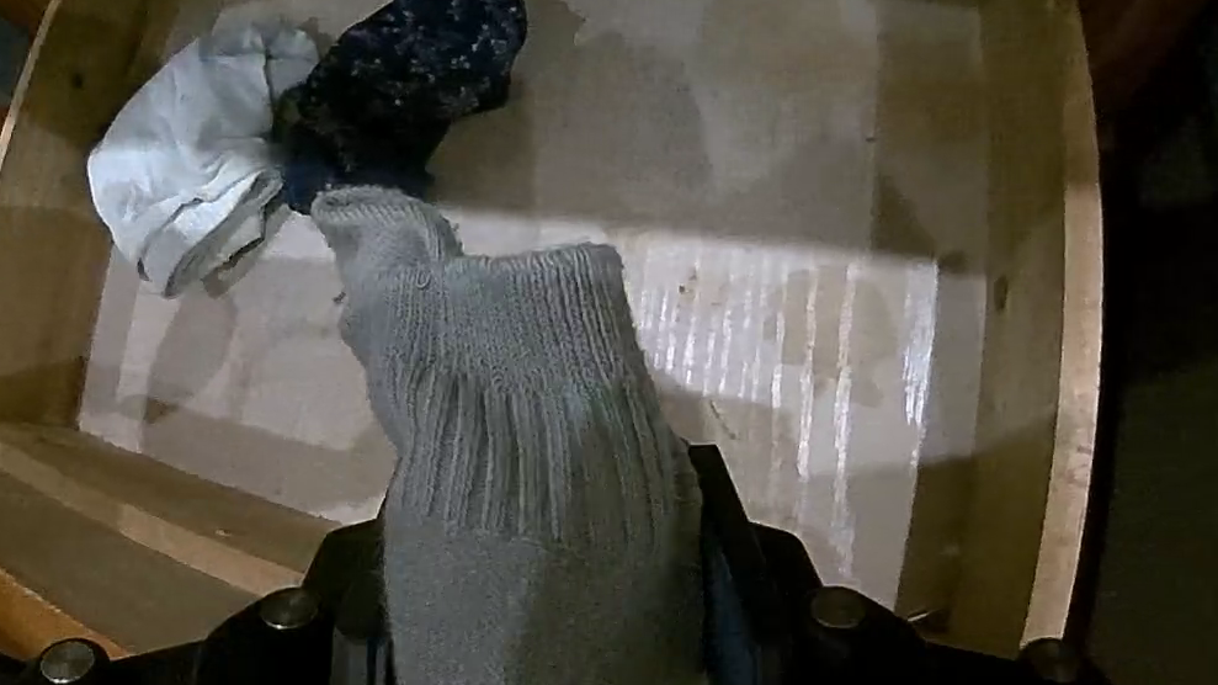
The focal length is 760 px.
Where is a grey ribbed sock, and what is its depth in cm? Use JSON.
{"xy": [527, 483], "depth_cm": 9.5}
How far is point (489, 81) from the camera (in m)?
0.251
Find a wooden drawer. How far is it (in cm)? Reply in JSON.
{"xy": [1057, 200], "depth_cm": 15.6}
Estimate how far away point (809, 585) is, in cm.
8.5
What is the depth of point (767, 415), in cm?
22.4
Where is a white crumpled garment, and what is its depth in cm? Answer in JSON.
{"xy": [189, 163], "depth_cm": 25.8}
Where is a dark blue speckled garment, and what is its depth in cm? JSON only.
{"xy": [416, 70], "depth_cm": 23.8}
